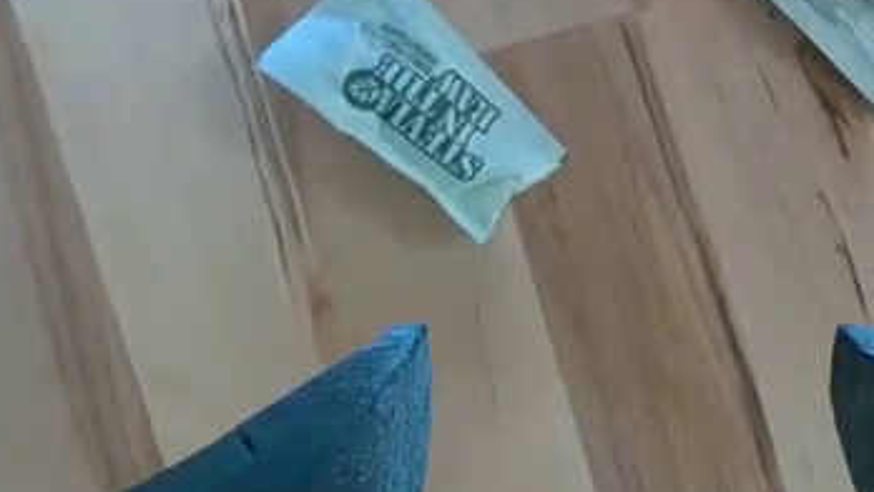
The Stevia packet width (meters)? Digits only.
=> 0.031
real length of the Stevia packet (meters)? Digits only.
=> 0.059
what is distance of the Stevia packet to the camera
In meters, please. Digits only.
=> 0.172
